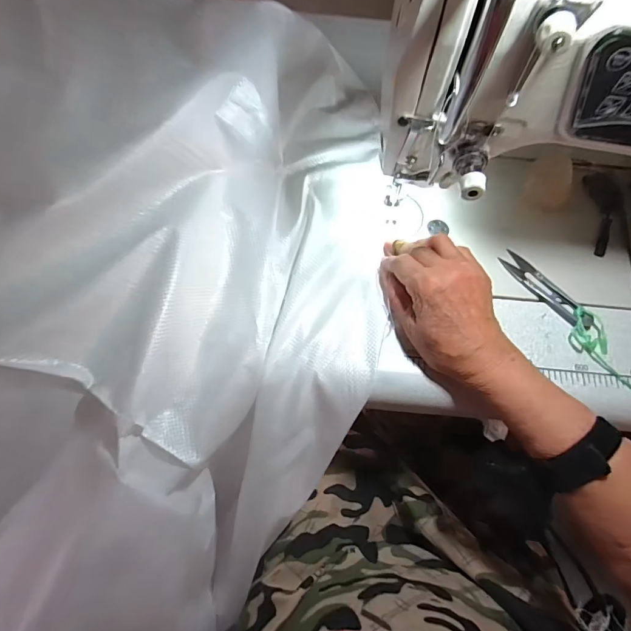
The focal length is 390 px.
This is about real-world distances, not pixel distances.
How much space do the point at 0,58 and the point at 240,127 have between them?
0.211m

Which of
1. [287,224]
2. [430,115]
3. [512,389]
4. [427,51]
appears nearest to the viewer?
[427,51]

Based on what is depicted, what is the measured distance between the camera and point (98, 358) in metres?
0.298

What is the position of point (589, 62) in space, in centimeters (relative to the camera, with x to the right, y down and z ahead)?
(14.7, -13.5, 20.9)

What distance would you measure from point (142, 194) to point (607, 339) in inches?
16.43

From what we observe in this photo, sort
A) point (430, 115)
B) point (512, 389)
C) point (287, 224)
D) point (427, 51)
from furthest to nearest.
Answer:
point (287, 224), point (512, 389), point (430, 115), point (427, 51)

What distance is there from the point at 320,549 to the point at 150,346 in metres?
0.297

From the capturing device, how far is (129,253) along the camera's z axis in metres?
0.311

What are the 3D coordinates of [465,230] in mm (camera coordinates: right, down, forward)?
(154, -86, 399)

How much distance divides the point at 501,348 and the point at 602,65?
0.615 ft

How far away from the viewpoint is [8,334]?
283 millimetres

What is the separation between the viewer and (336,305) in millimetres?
357

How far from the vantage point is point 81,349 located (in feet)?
0.974

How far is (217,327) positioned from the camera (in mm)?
332

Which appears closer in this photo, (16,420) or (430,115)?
(430,115)

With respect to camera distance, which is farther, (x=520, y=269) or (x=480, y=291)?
(x=520, y=269)

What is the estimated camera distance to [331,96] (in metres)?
0.431

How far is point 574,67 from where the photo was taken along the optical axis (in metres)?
0.215

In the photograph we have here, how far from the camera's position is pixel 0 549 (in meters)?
0.305

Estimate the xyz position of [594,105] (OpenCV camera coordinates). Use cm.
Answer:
(16.4, -12.2, 22.8)

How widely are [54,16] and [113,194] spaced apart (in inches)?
8.16

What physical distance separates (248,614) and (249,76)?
20.44 inches

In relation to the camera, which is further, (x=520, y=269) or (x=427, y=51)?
(x=520, y=269)
